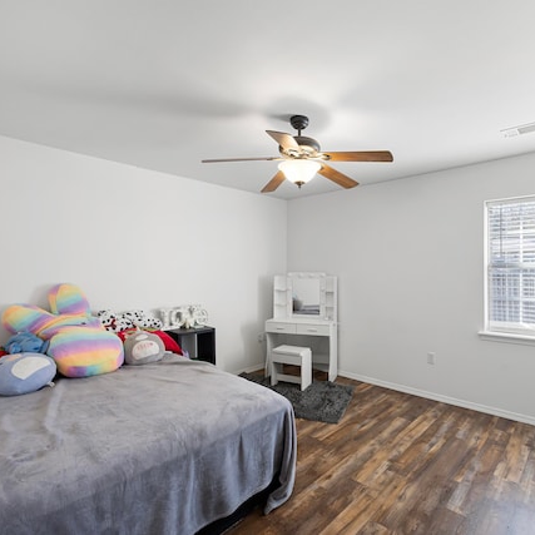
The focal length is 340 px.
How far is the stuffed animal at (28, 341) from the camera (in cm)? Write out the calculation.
Edge pixels: (4, 346), (47, 345)
Actual size ≈ 32.1 cm
Apparent size = √((47 − 4)² + (346 − 345)²) = 43 px
Distance = focal length × actual size ÷ apparent size = 340 × 32.1 ÷ 43 = 253.8 cm
